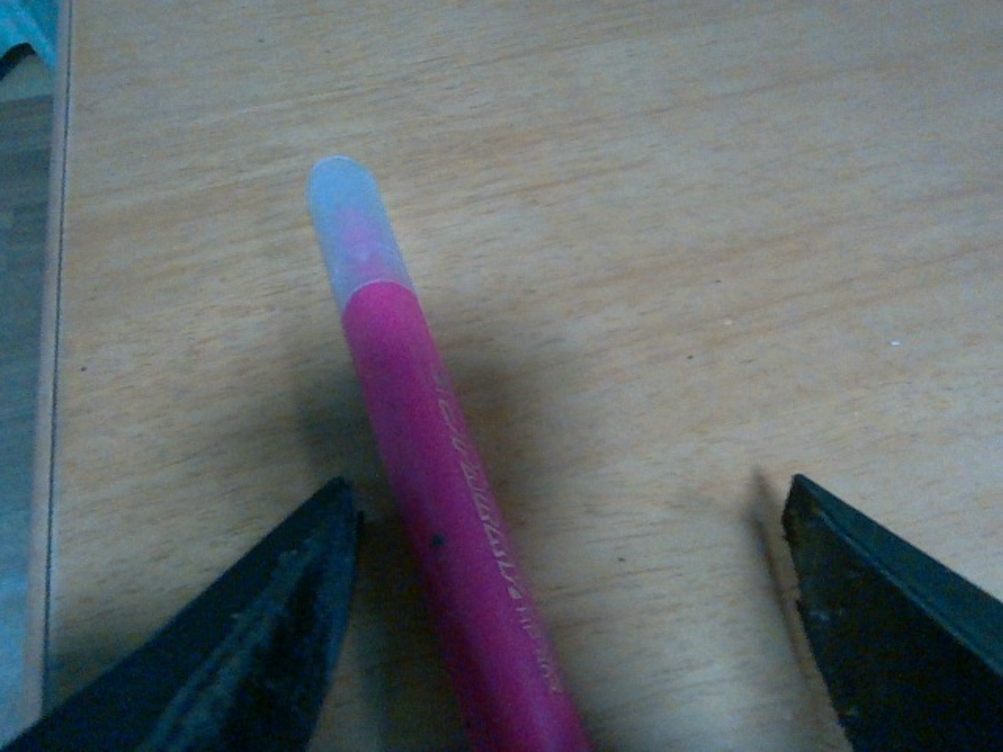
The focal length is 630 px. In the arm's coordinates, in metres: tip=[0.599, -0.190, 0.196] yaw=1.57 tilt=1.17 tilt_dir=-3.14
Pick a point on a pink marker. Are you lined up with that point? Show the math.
Pink marker: pixel (441, 488)
Spot straight below the gripper: (558, 525)
Error right in the picture ≈ -0.020 m
Error up in the picture ≈ 0.000 m
Picture right, in the arm's axes = (cos(yaw), sin(yaw)) = (cos(1.57), sin(1.57)) = (0.001, 1.000)
Picture up, in the arm's axes = (-sin(yaw), cos(yaw)) = (-1.000, 0.001)
Move = error right * picture right + error up * picture up = -0.020 * (0.001, 1.000) + 0.000 * (-1.000, 0.001) = (0.000, -0.020) m
Goal = tip + move = (0.599, -0.190) + (0.000, -0.020) = (0.599, -0.210) m
Distance to move = sqrt(0.000^2 + (-0.020)^2) = 0.02000 m
Lined up (within 0.02 m)? 0.02000 >= 0.02, so no
